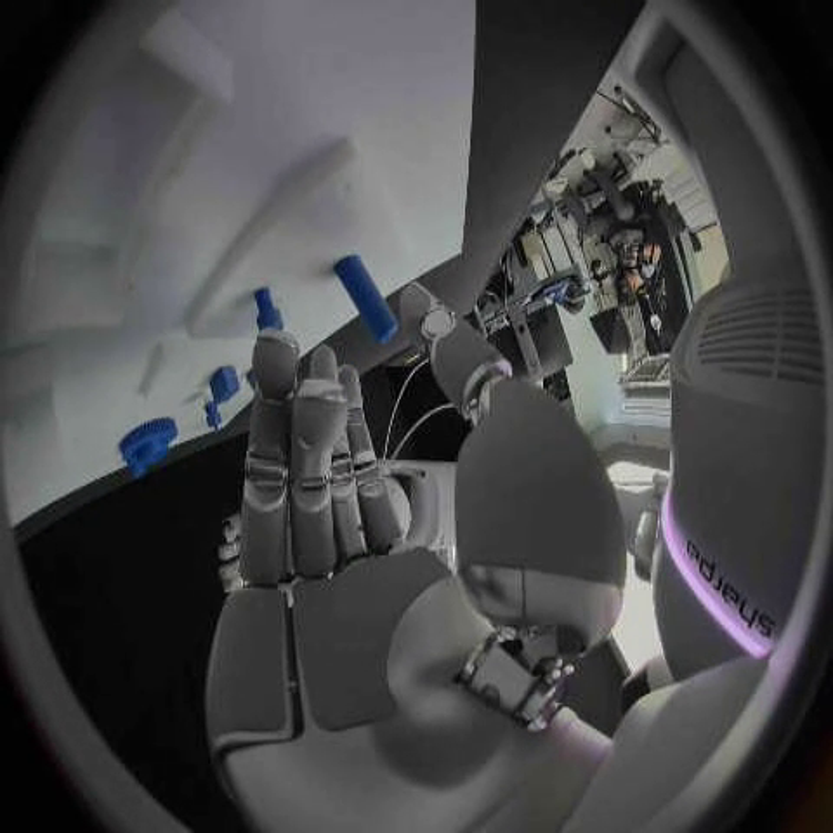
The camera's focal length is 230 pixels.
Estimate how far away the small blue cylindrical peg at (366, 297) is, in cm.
11.6
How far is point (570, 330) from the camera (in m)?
2.70
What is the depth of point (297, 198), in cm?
6.9
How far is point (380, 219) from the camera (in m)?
0.11
